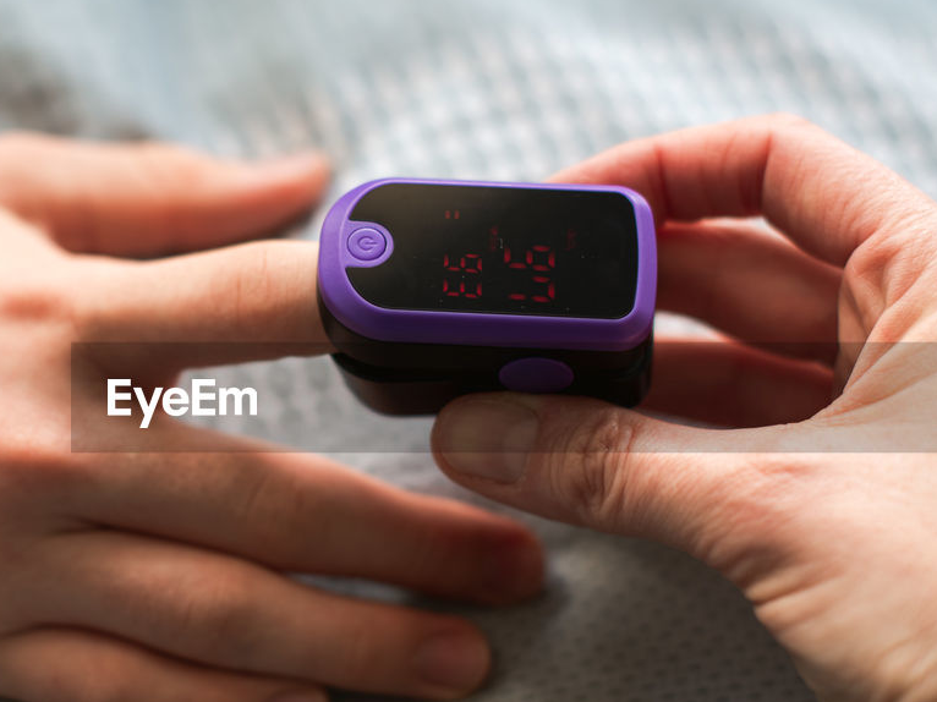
Q: What's the depth to the black display screen at column 500, row 252? [cm]
A: 22.0
Q: How far into the scene is the black plastic body, counting from the camera? [cm]
A: 22.4
Q: what depth is the purple pulse oximeter at column 486, row 291 at
[cm]
A: 21.7
Q: How far are the purple rubber casing at column 480, row 322 and the purple pulse oximeter at column 486, row 291 from each other? [cm]
A: 0.6
Q: For my depth test, please say which of the point at column 602, row 263 and the point at column 657, row 100 is the farther object.
A: point at column 657, row 100
Q: what is distance of the point at column 403, row 301 to the camera
[cm]
A: 21.6
Q: Compute the depth of the purple rubber casing in camera coordinates. [cm]
A: 21.4
